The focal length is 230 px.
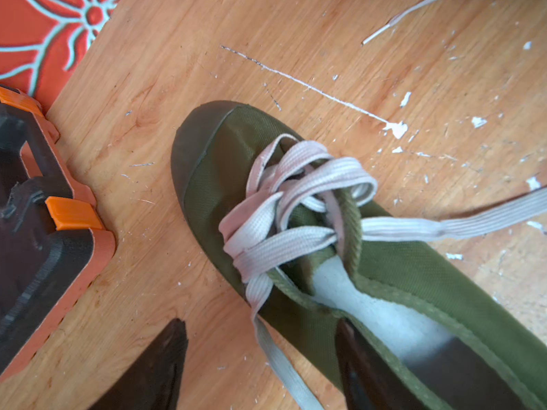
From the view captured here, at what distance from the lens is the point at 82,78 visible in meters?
0.28

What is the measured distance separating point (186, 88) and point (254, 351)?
23.1 cm

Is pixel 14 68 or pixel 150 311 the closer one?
pixel 150 311

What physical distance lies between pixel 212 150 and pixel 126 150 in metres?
0.14

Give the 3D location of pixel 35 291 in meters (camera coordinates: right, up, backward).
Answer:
(-0.197, -0.067, -0.180)

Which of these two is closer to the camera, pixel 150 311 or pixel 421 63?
pixel 421 63

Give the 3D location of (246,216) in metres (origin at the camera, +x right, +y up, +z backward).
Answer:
(-0.013, -0.005, -0.107)

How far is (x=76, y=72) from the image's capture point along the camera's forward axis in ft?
0.95

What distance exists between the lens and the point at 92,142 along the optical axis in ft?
0.85

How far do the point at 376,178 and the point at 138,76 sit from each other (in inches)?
10.62

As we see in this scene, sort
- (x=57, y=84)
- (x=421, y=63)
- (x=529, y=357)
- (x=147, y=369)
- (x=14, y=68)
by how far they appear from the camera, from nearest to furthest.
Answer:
(x=147, y=369), (x=529, y=357), (x=421, y=63), (x=14, y=68), (x=57, y=84)

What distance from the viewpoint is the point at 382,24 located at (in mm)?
175

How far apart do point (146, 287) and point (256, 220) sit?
17.2cm

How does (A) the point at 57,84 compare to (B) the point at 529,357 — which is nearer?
(B) the point at 529,357

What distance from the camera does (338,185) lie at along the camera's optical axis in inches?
3.22

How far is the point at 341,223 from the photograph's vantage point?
3.40 inches

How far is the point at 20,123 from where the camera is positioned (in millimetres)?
237

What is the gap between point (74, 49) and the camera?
30.0 centimetres

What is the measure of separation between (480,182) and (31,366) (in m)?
0.44

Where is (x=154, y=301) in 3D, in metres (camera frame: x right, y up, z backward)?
(-0.109, -0.082, -0.205)

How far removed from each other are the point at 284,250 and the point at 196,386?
0.16m

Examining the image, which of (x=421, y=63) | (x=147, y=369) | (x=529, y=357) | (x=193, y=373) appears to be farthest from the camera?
(x=193, y=373)

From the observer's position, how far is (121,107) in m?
0.25
